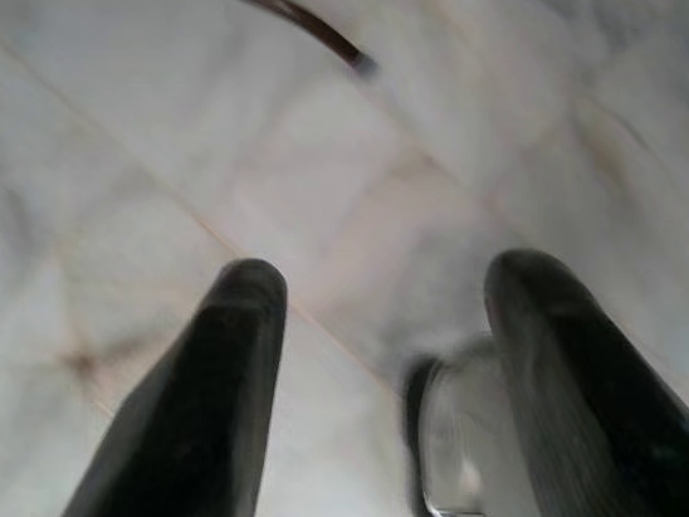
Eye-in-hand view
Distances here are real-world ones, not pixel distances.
the point at x=195, y=326 to the point at x=446, y=199 straight line: 58.4 centimetres
d_depth(the point at x=93, y=227, the point at x=224, y=279): 53.9 centimetres
more distant: the point at x=195, y=326 or the point at x=370, y=477: the point at x=370, y=477
the point at x=52, y=443 camera distance: 60.1 centimetres
the point at x=420, y=327 depth estimate: 61.5 centimetres
the point at x=446, y=199 range from camera: 63.0 centimetres
the point at x=224, y=279 → the point at x=370, y=477 length: 57.2 centimetres
